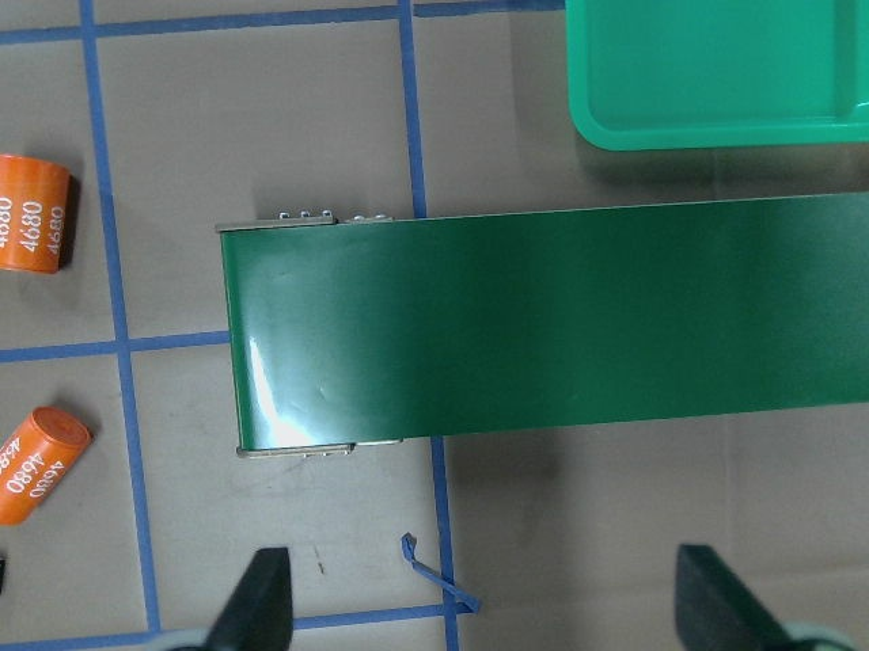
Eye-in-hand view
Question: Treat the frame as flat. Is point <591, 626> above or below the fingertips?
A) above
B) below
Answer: B) below

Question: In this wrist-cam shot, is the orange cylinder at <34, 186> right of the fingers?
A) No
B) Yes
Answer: A) No

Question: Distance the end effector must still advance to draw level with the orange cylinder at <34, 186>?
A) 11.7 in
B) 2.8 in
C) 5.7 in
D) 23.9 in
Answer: A) 11.7 in

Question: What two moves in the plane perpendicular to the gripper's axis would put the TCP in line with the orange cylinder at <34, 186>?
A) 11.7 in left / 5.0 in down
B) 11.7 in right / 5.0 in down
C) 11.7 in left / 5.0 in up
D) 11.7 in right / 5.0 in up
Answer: C) 11.7 in left / 5.0 in up

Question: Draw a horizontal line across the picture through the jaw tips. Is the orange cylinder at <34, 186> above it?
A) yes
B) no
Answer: A) yes

